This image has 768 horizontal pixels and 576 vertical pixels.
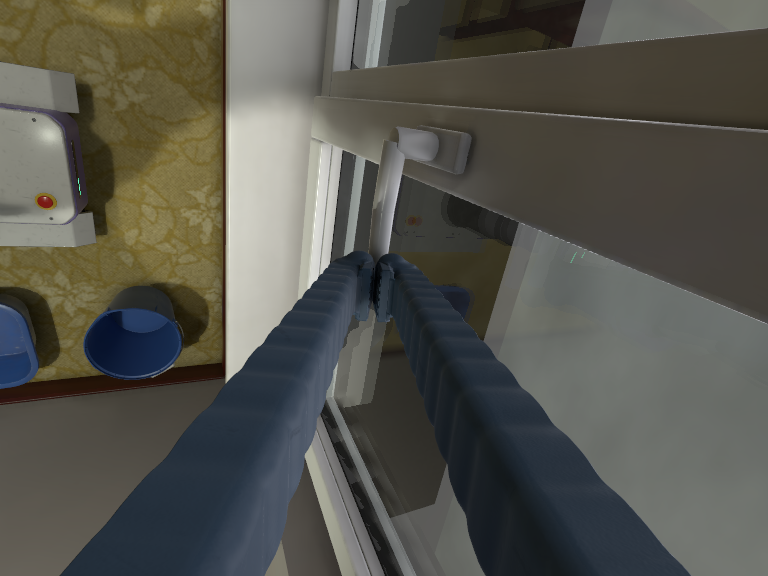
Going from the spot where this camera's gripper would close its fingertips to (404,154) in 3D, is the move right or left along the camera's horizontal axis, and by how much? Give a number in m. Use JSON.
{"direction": "right", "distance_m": 0.023}

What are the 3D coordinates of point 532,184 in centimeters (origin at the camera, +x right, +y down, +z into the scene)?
(8.5, -5.9, 22.6)

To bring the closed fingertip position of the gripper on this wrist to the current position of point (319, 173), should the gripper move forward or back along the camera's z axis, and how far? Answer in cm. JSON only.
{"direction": "forward", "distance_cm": 30.8}

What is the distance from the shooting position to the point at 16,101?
1051mm

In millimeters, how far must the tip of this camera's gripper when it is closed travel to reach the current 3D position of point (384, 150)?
99

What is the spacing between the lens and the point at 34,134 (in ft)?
3.32

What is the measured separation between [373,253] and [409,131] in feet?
0.31

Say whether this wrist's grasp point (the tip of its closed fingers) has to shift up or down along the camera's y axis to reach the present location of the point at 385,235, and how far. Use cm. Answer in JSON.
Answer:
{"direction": "up", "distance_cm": 3.8}

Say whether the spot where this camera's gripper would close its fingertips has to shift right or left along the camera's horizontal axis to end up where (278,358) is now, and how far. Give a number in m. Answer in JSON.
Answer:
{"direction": "left", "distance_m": 0.025}

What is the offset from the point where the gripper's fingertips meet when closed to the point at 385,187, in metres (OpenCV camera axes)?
(0.009, -0.072, -0.013)

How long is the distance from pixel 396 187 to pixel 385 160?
0.02 metres

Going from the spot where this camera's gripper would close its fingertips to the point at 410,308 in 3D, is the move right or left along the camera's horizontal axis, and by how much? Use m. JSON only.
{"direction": "right", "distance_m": 0.022}

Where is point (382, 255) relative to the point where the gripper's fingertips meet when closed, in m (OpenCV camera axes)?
(0.007, -0.023, 0.009)

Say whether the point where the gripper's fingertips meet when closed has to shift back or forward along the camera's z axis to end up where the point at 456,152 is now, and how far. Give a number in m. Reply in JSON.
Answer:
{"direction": "back", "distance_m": 0.030}

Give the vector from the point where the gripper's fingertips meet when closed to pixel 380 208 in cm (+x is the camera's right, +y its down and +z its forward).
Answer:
(0.5, -5.7, -0.7)

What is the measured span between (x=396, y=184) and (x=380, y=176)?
0.01 meters

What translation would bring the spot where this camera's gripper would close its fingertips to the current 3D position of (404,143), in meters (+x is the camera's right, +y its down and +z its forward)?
(0.022, -0.100, -0.025)

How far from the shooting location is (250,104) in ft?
2.04

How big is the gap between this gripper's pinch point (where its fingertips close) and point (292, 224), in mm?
470

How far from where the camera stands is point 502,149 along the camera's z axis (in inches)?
9.71
